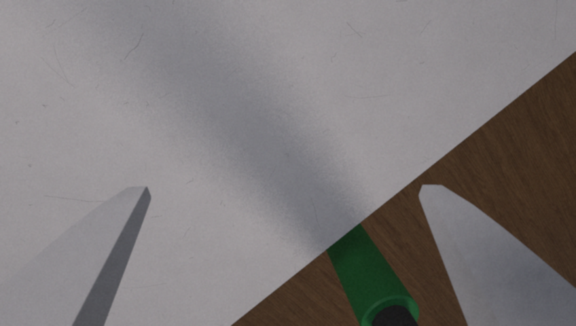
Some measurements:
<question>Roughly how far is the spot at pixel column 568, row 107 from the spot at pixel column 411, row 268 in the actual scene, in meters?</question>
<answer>It comes to 0.900 meters.</answer>
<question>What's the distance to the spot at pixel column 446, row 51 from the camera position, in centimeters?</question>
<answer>About 36.0 centimeters.</answer>
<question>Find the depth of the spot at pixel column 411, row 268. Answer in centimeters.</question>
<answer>The spot at pixel column 411, row 268 sits about 143.0 centimeters away.</answer>
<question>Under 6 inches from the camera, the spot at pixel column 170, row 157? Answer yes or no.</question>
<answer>no</answer>
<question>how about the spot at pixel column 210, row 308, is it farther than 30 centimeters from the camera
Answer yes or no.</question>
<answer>yes</answer>
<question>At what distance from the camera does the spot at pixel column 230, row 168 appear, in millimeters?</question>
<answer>367 millimeters.</answer>
